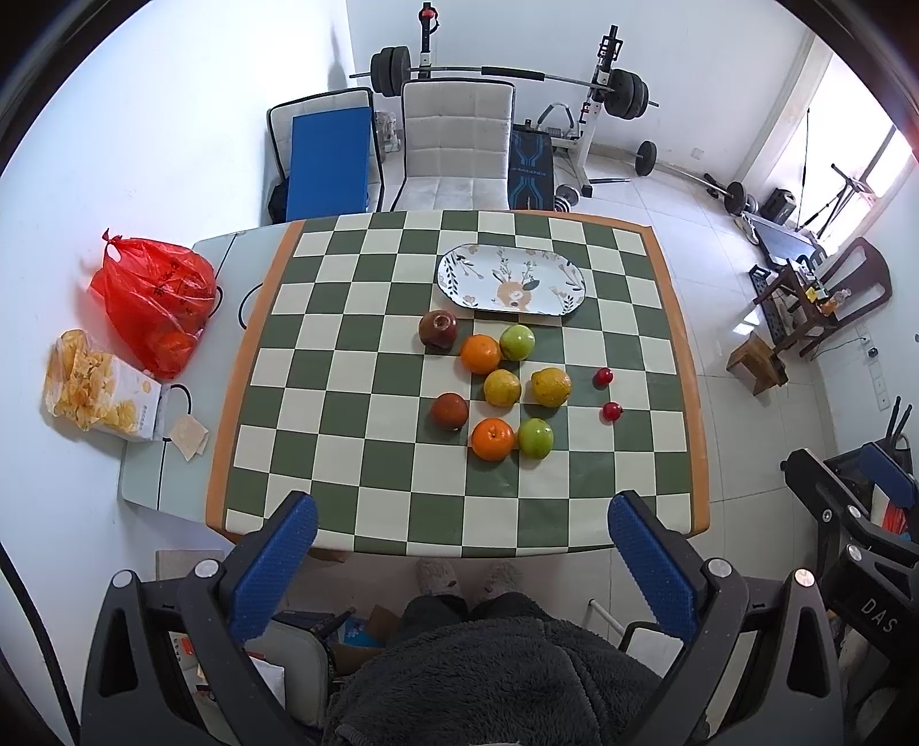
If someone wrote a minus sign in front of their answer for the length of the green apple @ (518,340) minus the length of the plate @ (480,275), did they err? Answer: no
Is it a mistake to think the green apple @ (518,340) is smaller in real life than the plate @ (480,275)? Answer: no
